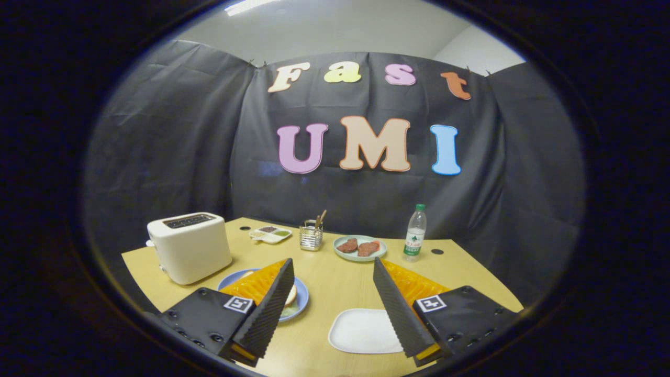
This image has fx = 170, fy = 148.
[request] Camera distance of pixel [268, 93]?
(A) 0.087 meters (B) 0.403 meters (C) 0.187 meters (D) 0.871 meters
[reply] (D)
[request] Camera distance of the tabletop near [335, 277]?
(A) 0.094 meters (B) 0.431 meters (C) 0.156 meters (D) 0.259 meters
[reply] (B)
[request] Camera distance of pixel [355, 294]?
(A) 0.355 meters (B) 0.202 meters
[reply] (A)
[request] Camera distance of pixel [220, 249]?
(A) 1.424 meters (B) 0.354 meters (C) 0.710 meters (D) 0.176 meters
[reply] (B)
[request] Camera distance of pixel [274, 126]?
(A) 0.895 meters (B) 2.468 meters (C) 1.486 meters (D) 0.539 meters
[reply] (A)
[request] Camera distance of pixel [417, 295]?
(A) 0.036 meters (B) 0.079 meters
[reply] (B)
